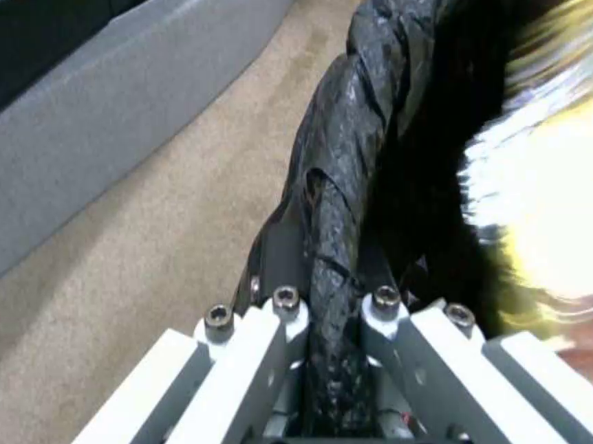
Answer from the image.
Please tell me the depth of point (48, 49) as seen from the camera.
About 39.0 cm.
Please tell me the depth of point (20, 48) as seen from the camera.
About 35.9 cm.
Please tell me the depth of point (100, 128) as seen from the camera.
About 49.2 cm.
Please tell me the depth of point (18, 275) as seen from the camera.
About 46.9 cm.
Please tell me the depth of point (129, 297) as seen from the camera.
About 48.1 cm.
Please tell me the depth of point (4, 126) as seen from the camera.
About 37.6 cm.
